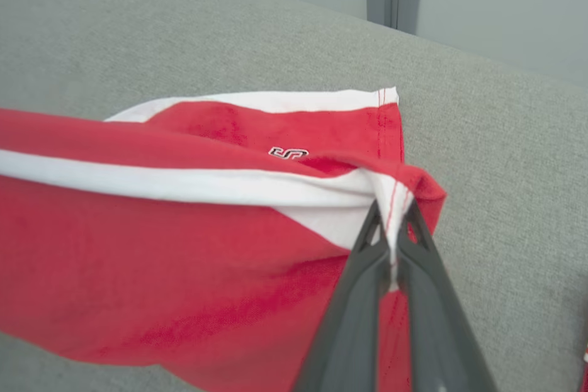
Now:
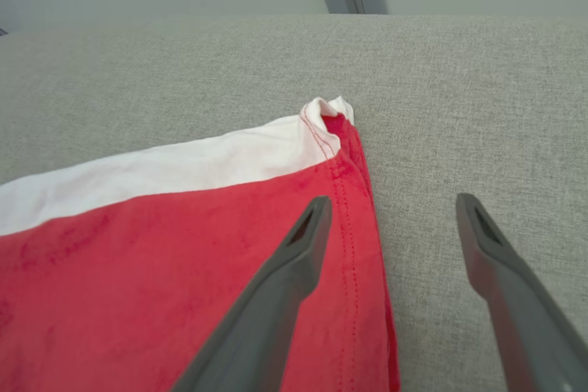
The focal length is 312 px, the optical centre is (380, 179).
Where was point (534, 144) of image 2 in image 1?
[510, 150]
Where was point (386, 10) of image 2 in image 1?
[414, 31]
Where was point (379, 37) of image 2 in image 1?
[423, 55]
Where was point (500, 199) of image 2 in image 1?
[483, 176]
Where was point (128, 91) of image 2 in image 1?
[223, 38]
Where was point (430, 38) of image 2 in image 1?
[458, 65]
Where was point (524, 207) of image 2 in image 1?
[496, 184]
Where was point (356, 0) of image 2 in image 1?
[392, 16]
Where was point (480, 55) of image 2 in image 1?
[489, 86]
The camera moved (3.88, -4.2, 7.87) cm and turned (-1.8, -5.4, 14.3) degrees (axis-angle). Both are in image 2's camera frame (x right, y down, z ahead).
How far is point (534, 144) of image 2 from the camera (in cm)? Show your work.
Same point in image 1: (510, 150)
Lens distortion: small
Corrected for the turn = (510, 150) rotated by (1.8, 5.4, -14.3) degrees = (533, 102)
Parallax in y = 102 − 144 = -42 px
Pixels from centre = 102 − 179 = -77 px
Depth = (focal length × move down − pixels from centre × move ahead) / parallax = (312 × (-4.2) − (-77) × 7.87) / (-42) = (-1310.4 − (-605.99)) / (-42) = -704.41 / (-42) = 16.8 cm
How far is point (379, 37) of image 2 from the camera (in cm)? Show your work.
Same point in image 1: (423, 55)
Lens distortion: small
Corrected for the turn = (423, 55) rotated by (1.8, 5.4, -14.3) degrees = (420, 31)
Parallax in x = 420 − 379 = 41 px
Pixels from centre = 420 − 380 = 40 px
Depth = (focal length × move right − pixels from centre × move ahead) / parallax = (312 × 3.88 − 40 × 7.87) / 41 = (1210.56 − 314.8) / 41 = 895.76 / 41 = 21.8 cm
